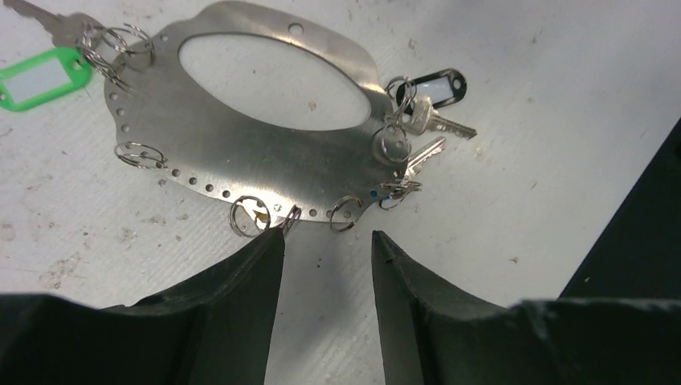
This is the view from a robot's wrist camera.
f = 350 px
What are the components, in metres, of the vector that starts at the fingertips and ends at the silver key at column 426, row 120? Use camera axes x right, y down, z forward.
(0.060, -0.064, 0.066)
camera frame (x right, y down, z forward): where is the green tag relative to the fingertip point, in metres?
(-0.148, -0.083, 0.034)
